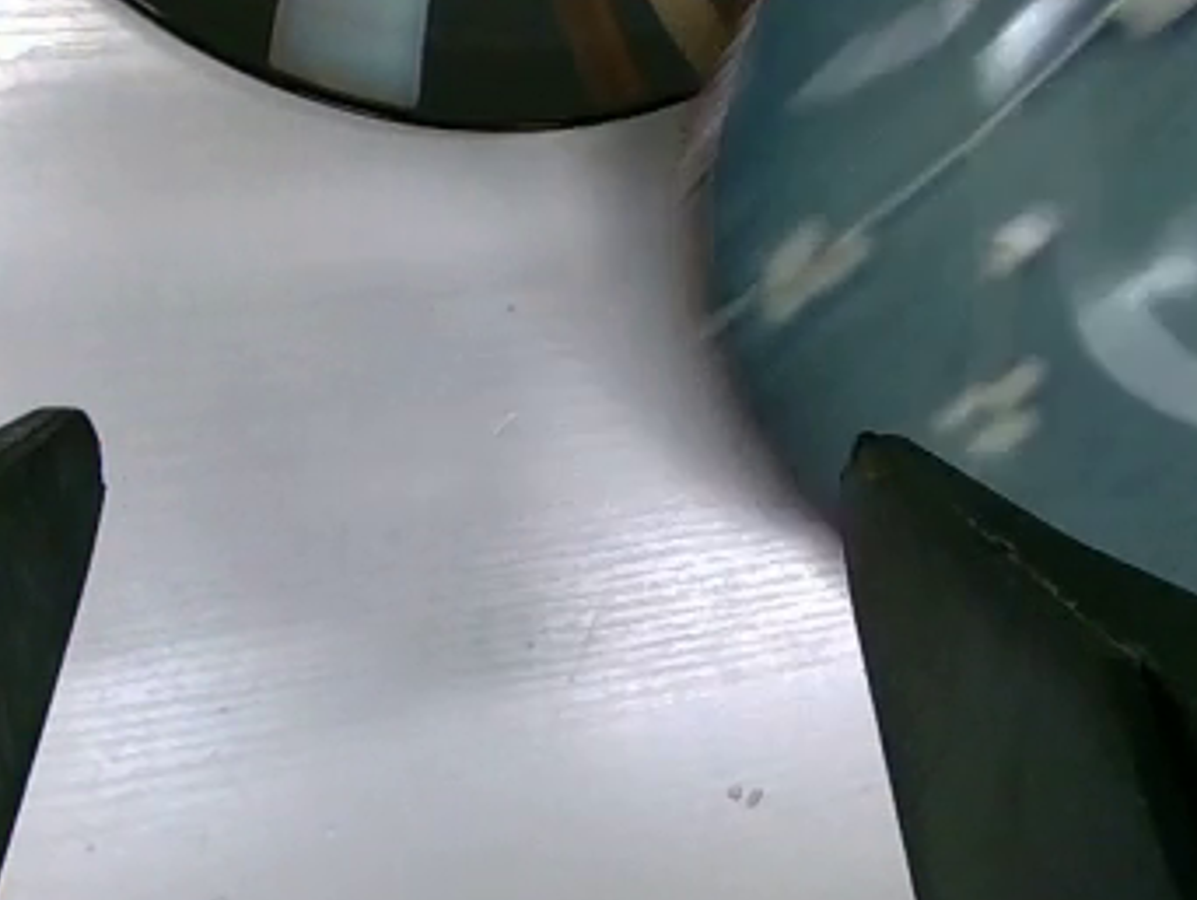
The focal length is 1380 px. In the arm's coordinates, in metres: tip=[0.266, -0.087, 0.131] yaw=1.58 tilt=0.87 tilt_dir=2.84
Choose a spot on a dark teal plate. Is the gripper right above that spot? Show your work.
Dark teal plate: pixel (1174, 127)
Where the gripper would land: (274, 340)
Offset right in the image ≈ 0.118 m
Offset up in the image ≈ 0.039 m
Image right, in the arm's axes = (cos(yaw), sin(yaw)) = (cos(1.58), sin(1.58)) = (-0.009, 1.000)
Image up, in the arm's axes = (-sin(yaw), cos(yaw)) = (-1.000, -0.009)
Move = offset right · image right + offset up · image up = 0.118 · (-0.009, 1.000) + 0.039 · (-1.000, -0.009) = (-0.040, 0.118) m
Target = tip + move = (0.266, -0.087) + (-0.040, 0.118) = (0.226, 0.031) m
Distance to move = √((-0.040)² + 0.118²) = 0.125 m
Lined up (within 0.02 m)? 0.125 ≥ 0.02, so no
